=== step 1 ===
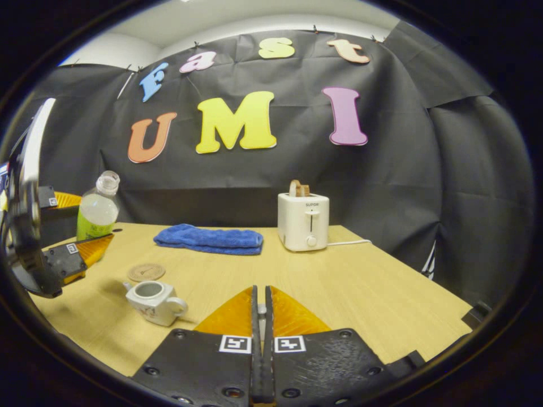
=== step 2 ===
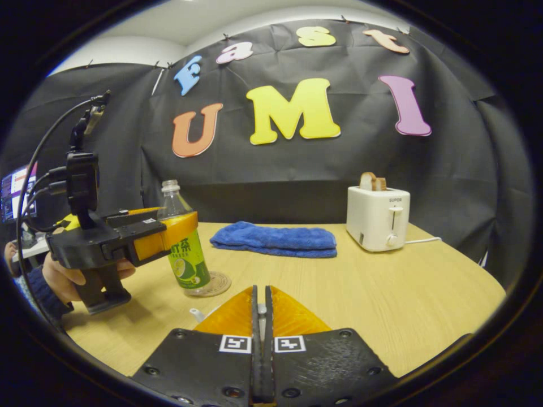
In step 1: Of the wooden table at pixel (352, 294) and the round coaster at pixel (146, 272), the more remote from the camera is the round coaster.
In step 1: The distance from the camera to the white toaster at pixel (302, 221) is 47.3 cm.
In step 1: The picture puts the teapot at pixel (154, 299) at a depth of 14.6 cm.
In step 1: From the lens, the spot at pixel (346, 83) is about 62.3 cm away.
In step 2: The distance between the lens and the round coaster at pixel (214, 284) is 28.7 cm.
